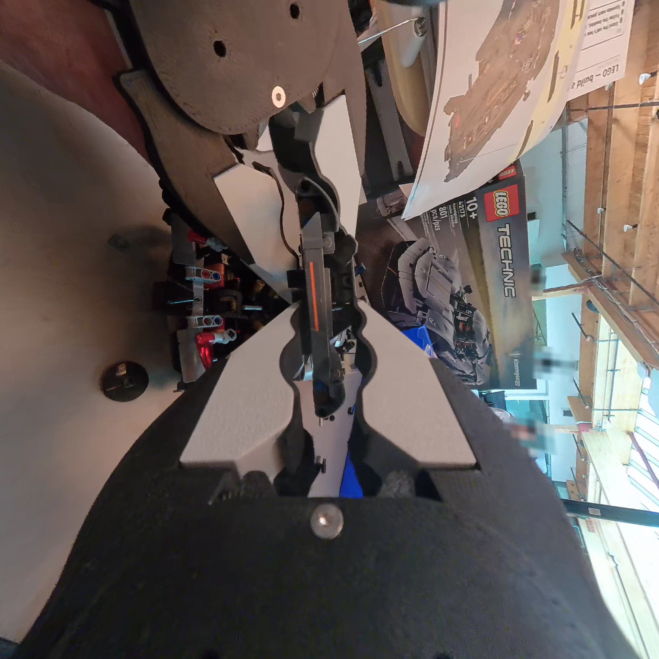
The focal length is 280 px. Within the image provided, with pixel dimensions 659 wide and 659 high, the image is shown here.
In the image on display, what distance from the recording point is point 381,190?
1255 mm

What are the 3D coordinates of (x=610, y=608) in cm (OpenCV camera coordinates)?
(438.3, 434.5, 430.8)

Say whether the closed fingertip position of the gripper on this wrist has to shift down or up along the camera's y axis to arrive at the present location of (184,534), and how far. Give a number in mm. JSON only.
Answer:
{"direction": "down", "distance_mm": 50}

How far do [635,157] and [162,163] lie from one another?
6.87m

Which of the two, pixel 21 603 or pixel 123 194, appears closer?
pixel 21 603

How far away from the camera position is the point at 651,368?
3682mm

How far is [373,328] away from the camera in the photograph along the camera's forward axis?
10.9cm

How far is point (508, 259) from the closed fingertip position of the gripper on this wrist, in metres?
0.40

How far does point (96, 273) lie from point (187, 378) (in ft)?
0.27

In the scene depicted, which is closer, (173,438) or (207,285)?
(173,438)

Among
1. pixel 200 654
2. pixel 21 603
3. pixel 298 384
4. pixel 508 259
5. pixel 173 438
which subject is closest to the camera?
pixel 200 654

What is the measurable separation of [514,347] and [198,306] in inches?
20.71

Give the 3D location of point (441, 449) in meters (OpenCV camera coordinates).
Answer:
(0.027, 0.028, 0.066)

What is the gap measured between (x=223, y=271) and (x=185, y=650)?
0.637 feet

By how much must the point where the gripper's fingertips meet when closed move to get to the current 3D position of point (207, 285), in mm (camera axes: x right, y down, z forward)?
(-85, -16, 39)

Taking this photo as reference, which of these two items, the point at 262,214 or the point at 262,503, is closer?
the point at 262,503

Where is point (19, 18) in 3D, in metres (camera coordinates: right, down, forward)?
(-0.093, -0.093, 0.083)

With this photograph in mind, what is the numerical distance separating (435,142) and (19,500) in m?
0.38

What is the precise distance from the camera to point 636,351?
3.98m

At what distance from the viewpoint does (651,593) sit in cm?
410.3

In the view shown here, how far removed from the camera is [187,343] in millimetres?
163

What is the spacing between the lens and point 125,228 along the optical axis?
17.9 centimetres

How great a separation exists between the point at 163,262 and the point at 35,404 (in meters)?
0.11

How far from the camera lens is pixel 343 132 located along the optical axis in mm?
131

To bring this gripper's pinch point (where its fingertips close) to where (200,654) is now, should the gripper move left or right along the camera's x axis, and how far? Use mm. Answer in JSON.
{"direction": "left", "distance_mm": 17}

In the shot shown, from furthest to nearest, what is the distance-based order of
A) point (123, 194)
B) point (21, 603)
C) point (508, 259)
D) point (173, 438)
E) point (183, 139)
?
point (508, 259)
point (123, 194)
point (21, 603)
point (183, 139)
point (173, 438)

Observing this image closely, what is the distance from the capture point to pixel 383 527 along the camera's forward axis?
0.160 ft
